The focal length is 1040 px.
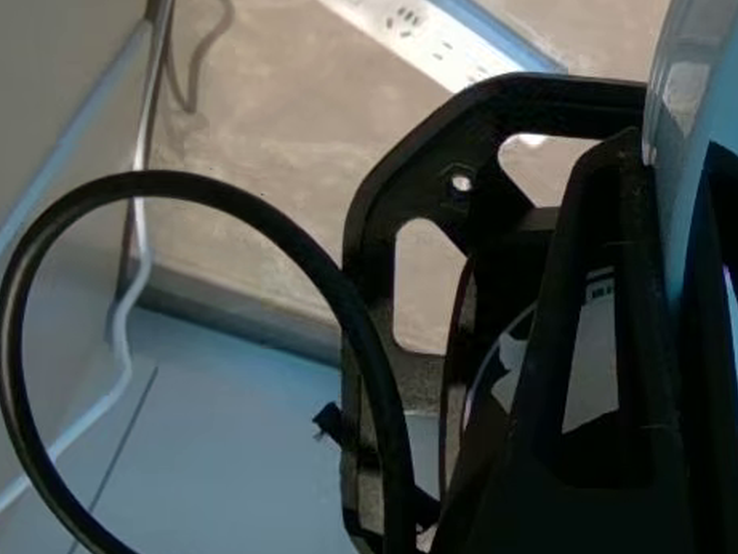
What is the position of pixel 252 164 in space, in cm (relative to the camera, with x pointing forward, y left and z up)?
(89.1, 9.2, 9.4)

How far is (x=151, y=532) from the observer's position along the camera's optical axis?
867 millimetres

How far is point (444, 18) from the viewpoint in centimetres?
73.2

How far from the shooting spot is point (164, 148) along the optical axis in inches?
35.51

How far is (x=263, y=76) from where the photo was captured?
81.9cm

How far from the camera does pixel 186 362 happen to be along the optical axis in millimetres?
953

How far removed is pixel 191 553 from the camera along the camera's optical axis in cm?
86.2

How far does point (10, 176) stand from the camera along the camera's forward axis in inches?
22.84

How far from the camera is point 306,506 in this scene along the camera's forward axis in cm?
89.6

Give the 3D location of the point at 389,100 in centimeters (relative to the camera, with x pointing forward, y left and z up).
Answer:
(80.7, -1.8, 13.6)

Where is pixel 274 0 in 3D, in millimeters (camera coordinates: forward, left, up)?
(764, 65, 198)

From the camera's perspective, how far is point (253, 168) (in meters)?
0.894
